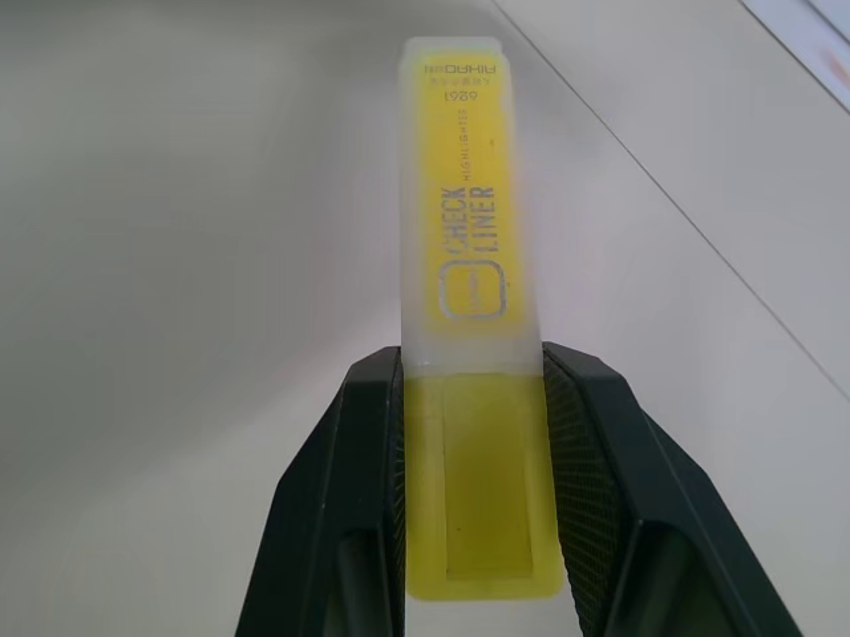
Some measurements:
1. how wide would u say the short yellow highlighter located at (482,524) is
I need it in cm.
approx. 2.3 centimetres
